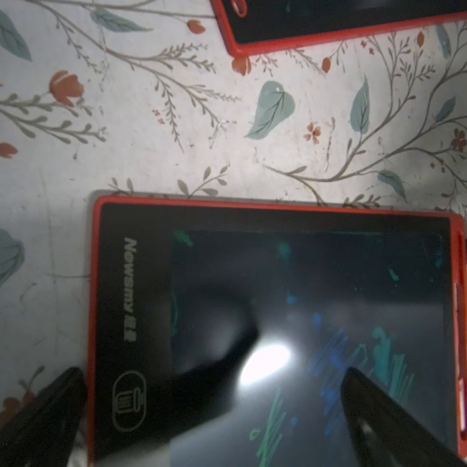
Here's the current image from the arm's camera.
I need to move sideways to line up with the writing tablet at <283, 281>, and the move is 33 millimetres to the right.
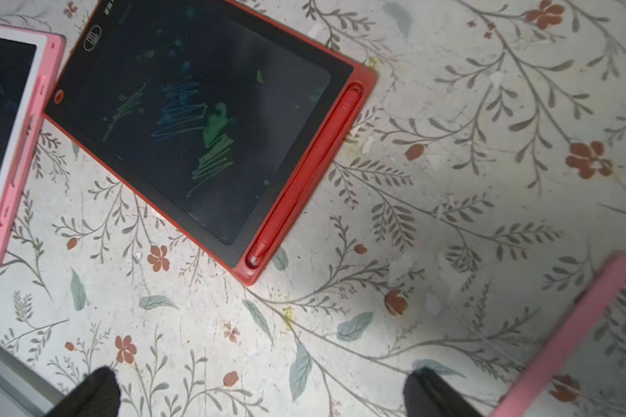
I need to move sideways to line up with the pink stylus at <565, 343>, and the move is 144 millimetres to the right.
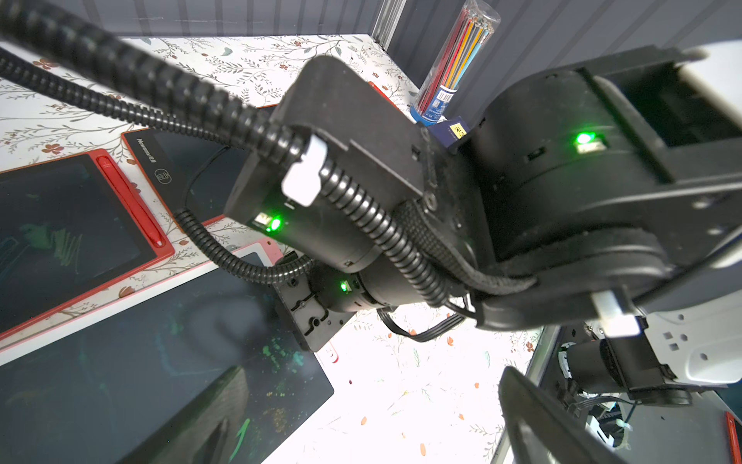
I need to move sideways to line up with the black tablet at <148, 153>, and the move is 253 millimetres to the left.
